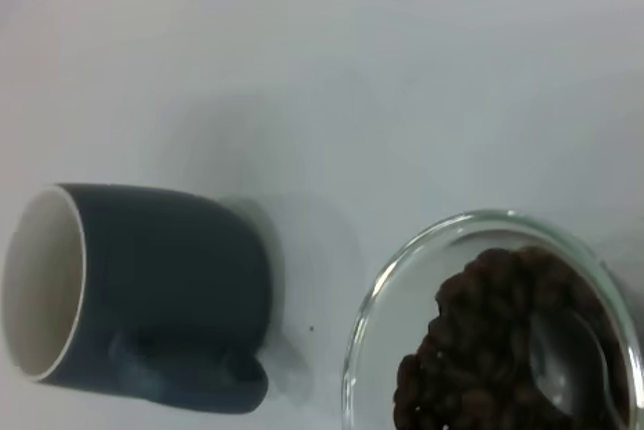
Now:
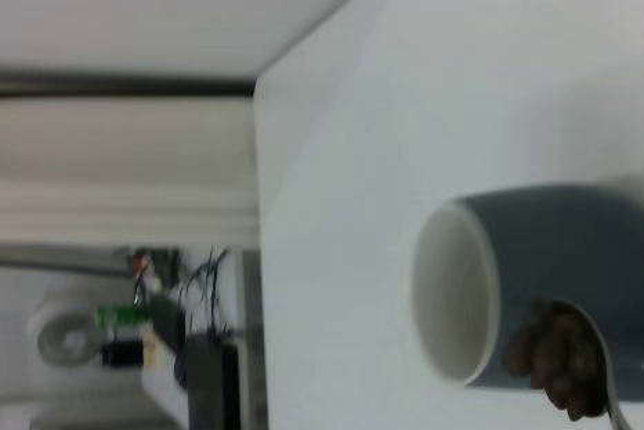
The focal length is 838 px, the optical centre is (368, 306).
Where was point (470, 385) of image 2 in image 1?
[44, 382]
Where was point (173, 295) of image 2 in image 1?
out of view
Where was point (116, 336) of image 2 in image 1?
out of view
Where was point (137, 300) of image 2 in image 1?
out of view
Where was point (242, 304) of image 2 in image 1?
out of view
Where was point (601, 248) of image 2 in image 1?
[203, 261]
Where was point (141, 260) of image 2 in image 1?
out of view
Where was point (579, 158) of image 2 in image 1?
[206, 173]
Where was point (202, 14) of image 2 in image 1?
out of view
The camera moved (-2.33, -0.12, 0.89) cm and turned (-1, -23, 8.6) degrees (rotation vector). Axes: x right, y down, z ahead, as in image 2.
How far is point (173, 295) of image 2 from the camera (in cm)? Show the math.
Same point in image 1: out of view, so can't triangulate
Depth ~ 204.9 cm
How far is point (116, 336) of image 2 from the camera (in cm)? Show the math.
Same point in image 1: out of view, so can't triangulate
Depth ~ 285.5 cm
